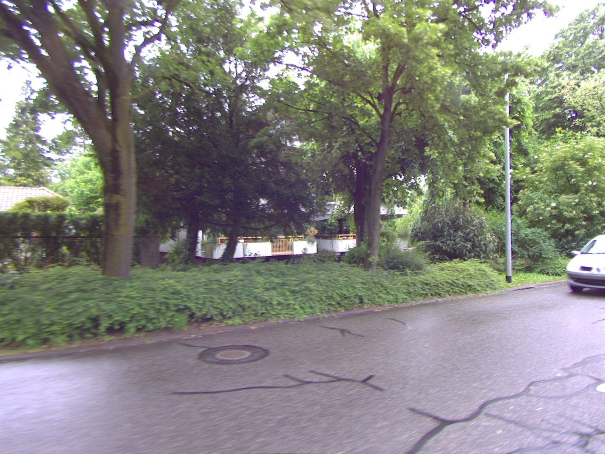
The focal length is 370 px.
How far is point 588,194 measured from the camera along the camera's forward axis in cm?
1576

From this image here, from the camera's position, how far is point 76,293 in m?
5.80

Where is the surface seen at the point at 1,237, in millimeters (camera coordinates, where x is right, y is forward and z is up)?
(-7401, 8837, -241)

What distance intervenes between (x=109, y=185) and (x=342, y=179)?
1210cm

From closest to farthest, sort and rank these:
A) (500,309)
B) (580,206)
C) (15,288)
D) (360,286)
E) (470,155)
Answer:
1. (15,288)
2. (500,309)
3. (360,286)
4. (470,155)
5. (580,206)

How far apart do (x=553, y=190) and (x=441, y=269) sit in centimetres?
946

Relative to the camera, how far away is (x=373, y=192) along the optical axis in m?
10.6

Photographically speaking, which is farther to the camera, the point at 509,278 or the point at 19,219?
the point at 509,278

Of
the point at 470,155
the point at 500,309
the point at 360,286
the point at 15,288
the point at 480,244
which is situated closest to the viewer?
the point at 15,288

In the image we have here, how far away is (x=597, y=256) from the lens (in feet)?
35.4

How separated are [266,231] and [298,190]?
502 centimetres

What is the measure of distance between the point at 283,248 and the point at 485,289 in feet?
51.3

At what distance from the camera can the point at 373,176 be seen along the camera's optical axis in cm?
1059

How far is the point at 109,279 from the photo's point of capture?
252 inches

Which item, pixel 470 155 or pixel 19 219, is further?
pixel 470 155

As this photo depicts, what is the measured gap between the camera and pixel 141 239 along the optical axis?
10379mm

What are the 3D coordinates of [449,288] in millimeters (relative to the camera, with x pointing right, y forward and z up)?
(4029, 10411, -1617)

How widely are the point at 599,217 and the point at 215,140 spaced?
15661 mm

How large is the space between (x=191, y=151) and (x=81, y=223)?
3455 mm

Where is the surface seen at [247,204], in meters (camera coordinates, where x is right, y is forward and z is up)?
(-1.96, 13.00, 0.77)

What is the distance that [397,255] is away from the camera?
1100cm

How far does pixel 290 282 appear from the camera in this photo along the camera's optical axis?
8.18m

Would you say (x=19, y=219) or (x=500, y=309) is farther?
(x=19, y=219)
